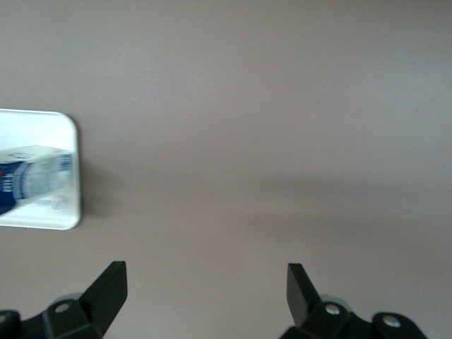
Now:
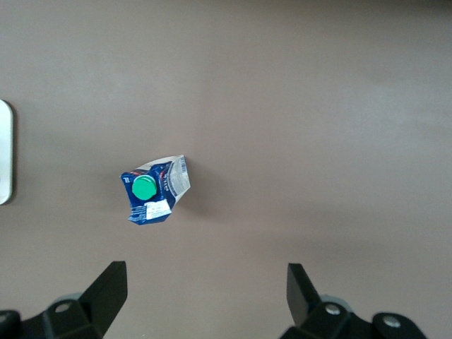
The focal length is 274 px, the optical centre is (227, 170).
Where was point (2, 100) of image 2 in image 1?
[65, 114]
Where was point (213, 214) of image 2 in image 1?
[304, 231]
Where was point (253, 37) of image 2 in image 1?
[353, 22]
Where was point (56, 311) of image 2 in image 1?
on the gripper
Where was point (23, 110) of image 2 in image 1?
[87, 124]
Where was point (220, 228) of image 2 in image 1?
[311, 246]
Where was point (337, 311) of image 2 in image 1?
on the gripper
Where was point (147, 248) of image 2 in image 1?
[228, 270]
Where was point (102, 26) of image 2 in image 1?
[173, 20]
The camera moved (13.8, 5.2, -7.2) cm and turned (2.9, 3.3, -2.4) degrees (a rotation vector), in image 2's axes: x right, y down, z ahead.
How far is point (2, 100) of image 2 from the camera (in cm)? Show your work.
Match in image 1: (65, 114)
Lens distortion: small
Without the rotation = (65, 114) rotated by (-2.9, -3.3, 2.4) degrees = (47, 119)
Parallax in x = 47 - 2 = 45 px
Pixels from centre = 47 - 227 = -180 px
Depth = (focal length * move right - pixels from centre * move ahead) / parallax = (274 * 13.8 - (-180) * (-7.2)) / 45 = (3781.2 - 1296) / 45 = 2485.2 / 45 = 55.2 cm
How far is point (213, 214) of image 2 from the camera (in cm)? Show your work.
Match in image 1: (304, 231)
Lens distortion: small
Without the rotation = (304, 231) rotated by (-2.9, -3.3, 2.4) degrees = (285, 248)
Parallax in x = 285 - 213 = 72 px
Pixels from centre = 285 - 227 = 58 px
Depth = (focal length * move right - pixels from centre * move ahead) / parallax = (274 * 13.8 - 58 * (-7.2)) / 72 = (3781.2 - (-417.6)) / 72 = 4198.8 / 72 = 58.3 cm
